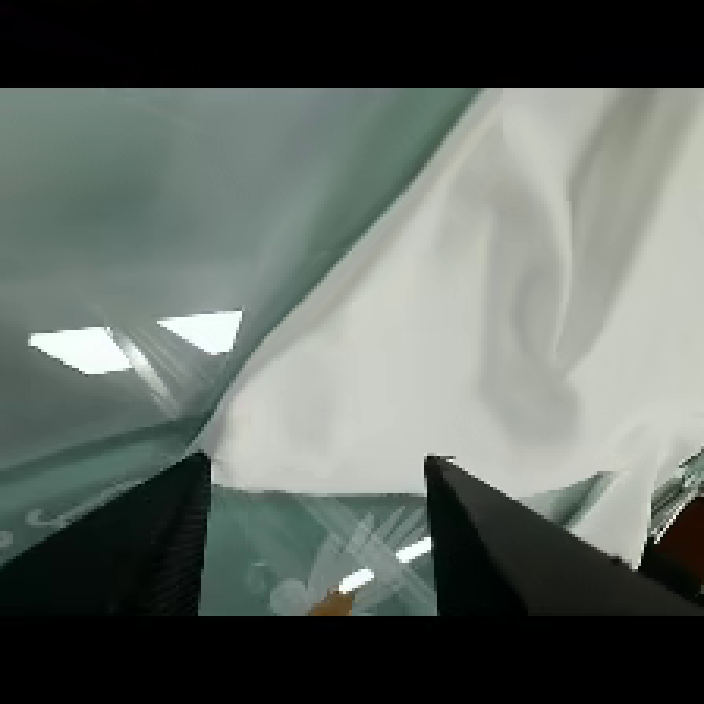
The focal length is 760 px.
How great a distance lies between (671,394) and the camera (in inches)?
19.49

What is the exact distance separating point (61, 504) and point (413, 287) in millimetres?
105

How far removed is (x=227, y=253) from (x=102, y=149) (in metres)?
0.036

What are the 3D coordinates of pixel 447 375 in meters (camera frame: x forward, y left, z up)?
(0.252, -0.040, -0.004)

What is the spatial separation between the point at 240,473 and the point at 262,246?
0.069m

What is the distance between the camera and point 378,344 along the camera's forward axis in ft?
0.689

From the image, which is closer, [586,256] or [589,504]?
[586,256]

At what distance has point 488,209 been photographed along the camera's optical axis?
210 mm

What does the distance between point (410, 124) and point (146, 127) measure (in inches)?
2.63

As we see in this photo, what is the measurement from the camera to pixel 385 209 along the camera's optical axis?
17.8 centimetres

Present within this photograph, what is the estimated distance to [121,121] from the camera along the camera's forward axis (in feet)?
0.395

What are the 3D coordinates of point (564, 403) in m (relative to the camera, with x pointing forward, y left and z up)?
(0.347, -0.108, -0.018)

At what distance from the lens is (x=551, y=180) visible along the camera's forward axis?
8.86 inches

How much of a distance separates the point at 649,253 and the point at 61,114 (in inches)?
10.58

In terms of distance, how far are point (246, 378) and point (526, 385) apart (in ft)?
0.534

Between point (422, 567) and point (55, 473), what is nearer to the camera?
point (55, 473)

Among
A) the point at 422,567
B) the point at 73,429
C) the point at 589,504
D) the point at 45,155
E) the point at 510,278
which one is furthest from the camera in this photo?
the point at 589,504

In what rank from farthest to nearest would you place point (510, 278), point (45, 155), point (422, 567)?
point (422, 567)
point (510, 278)
point (45, 155)

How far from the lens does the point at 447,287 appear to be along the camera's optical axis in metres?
0.218

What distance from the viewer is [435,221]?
0.639 feet

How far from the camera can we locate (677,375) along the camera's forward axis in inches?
18.75

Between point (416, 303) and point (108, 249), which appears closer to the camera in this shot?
point (108, 249)

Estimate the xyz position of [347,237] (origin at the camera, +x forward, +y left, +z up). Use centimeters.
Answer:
(17.5, -0.4, 2.9)
